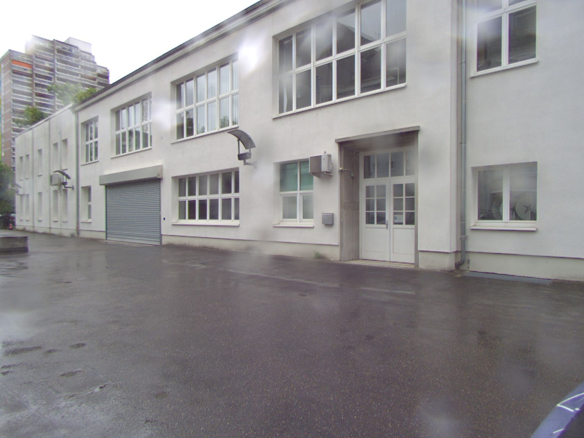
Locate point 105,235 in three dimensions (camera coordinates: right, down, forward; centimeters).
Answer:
(-1129, 94, 2235)

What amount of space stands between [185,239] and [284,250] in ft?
19.5

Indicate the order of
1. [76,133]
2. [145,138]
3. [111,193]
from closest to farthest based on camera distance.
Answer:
[145,138] → [111,193] → [76,133]

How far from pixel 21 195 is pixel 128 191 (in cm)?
2204

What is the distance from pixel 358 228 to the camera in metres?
12.0

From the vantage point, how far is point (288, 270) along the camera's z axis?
9956 millimetres

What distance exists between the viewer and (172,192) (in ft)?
57.7

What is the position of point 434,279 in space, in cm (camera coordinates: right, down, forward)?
(337, 138, 941)

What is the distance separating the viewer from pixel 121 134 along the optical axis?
23.5m

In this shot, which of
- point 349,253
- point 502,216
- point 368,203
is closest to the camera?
point 502,216

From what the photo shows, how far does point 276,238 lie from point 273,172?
7.23ft

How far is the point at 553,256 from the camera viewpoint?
29.0 feet

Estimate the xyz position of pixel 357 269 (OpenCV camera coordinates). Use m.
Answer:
(1.64, 1.23, 9.86)

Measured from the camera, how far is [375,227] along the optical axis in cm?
1179

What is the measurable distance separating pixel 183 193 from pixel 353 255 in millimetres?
10417

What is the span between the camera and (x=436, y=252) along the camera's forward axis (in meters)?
9.87

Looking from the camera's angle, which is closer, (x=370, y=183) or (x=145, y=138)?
(x=370, y=183)

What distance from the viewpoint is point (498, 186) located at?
1338 centimetres

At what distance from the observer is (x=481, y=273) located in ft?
31.0

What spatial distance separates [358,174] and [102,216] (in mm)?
17165

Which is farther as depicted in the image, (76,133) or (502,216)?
(76,133)

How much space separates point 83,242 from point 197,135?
9608 mm

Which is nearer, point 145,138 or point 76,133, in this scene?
point 145,138
